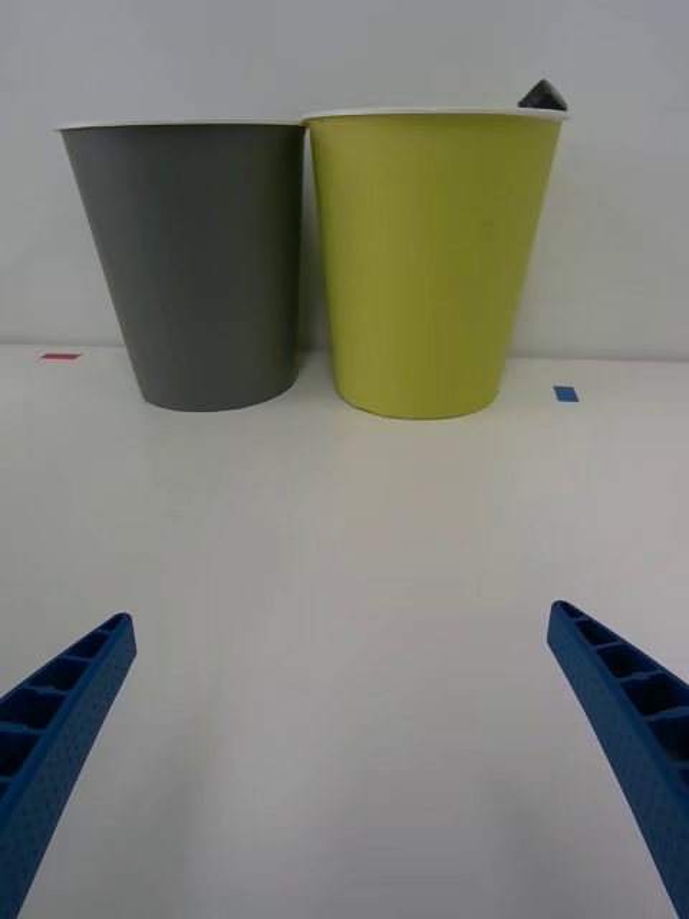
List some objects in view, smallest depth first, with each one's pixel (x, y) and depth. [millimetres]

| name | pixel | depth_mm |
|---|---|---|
| yellow-green paper cup | [428, 220] | 399 |
| black plastic object | [543, 95] | 415 |
| black plastic object | [195, 227] | 426 |
| blue tape piece | [564, 394] | 538 |

